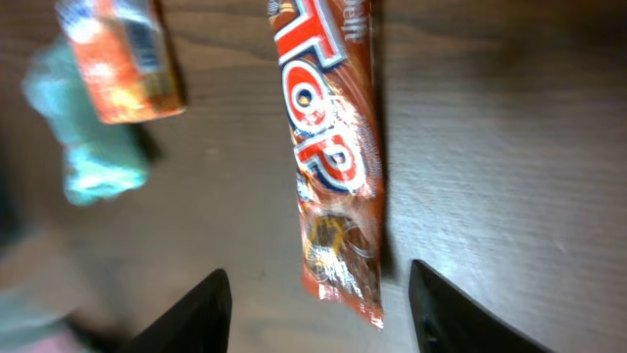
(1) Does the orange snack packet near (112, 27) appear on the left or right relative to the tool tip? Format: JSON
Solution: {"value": "left"}
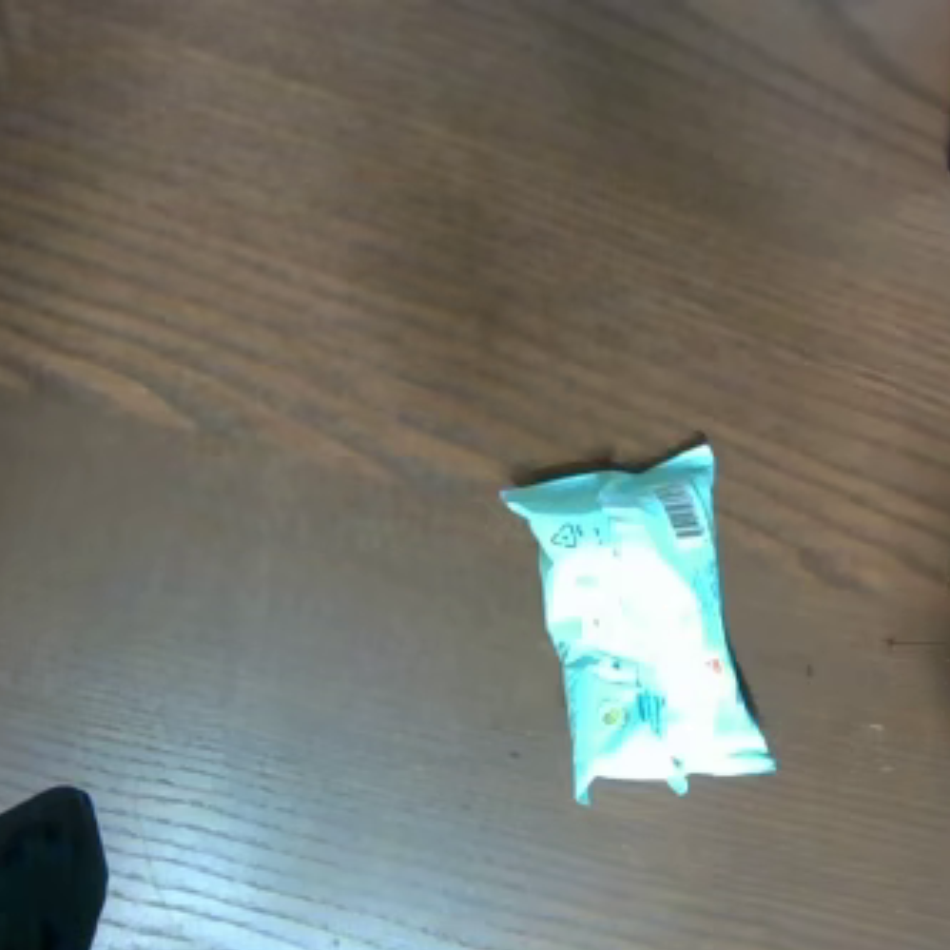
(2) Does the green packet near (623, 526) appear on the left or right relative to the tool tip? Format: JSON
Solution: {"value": "right"}
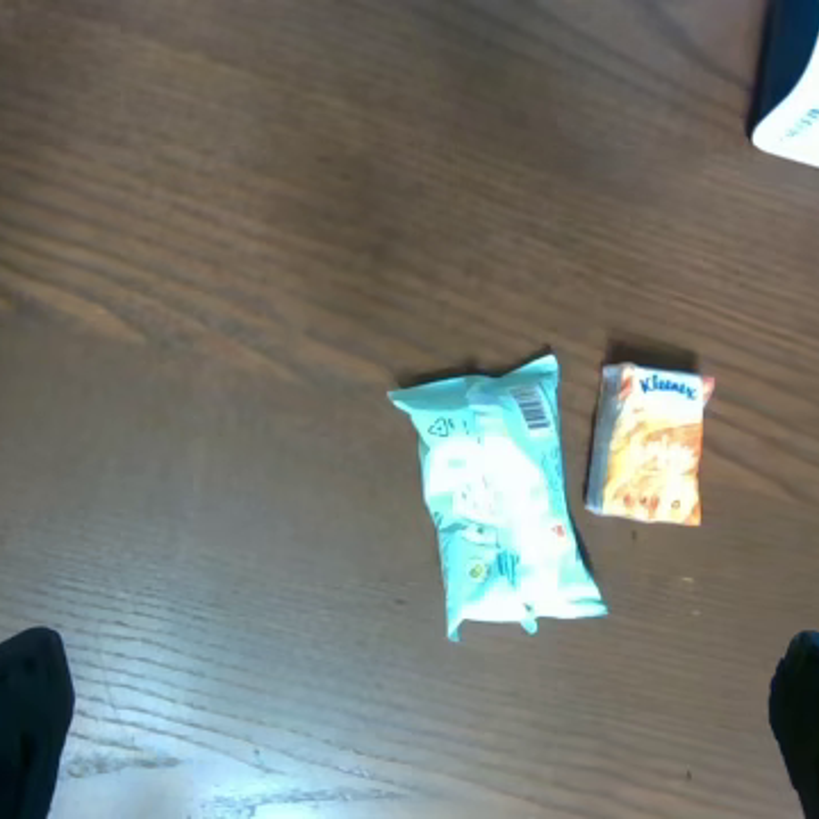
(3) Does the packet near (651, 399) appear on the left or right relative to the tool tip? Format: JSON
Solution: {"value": "right"}
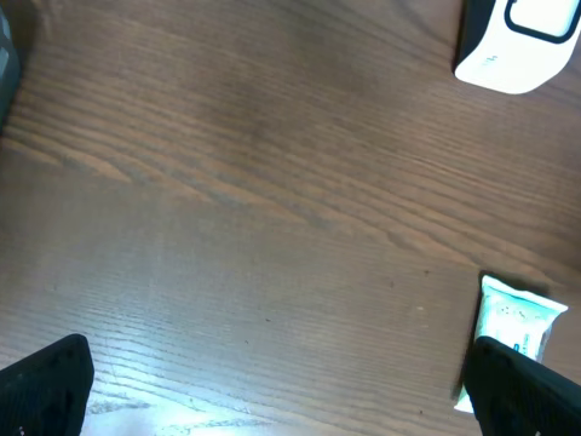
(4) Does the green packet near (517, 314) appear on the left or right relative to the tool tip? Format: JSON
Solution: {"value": "right"}
